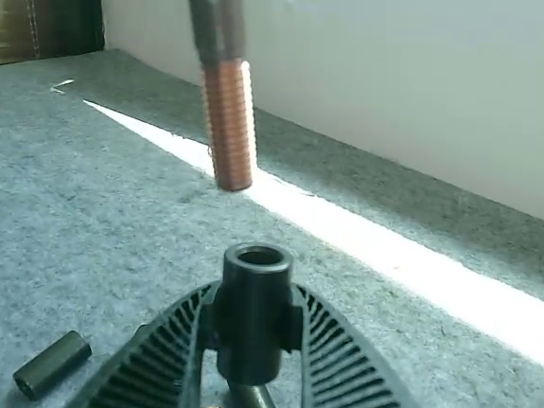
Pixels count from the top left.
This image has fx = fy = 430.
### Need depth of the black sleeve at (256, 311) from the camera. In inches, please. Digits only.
5

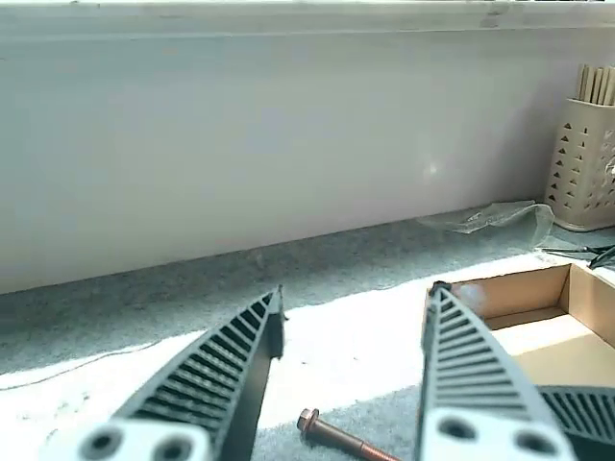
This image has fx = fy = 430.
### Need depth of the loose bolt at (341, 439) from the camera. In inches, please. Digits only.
11

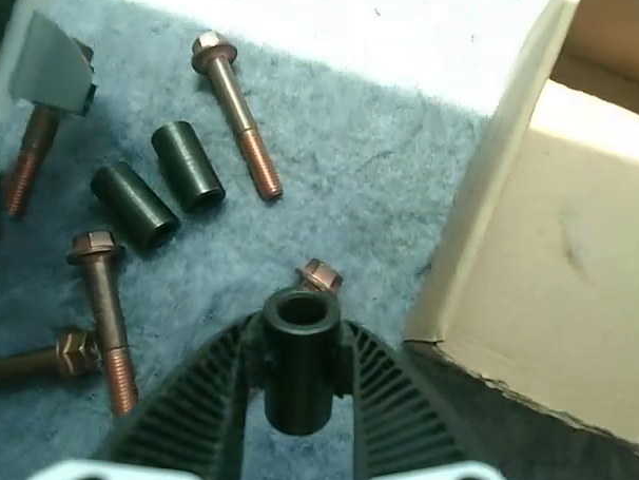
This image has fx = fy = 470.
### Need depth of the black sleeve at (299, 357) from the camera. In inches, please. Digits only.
4

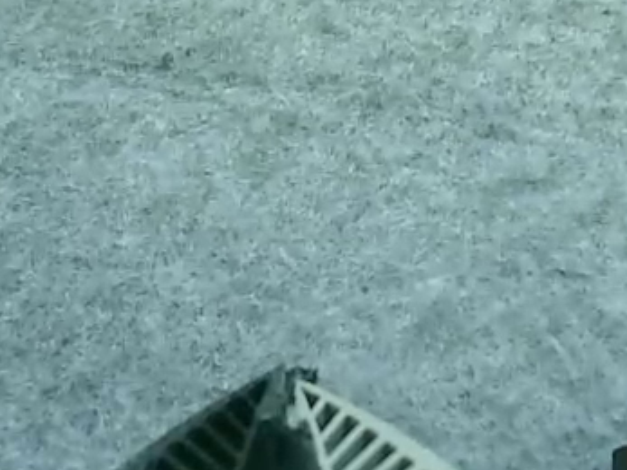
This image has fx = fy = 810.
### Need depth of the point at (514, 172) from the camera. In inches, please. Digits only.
8

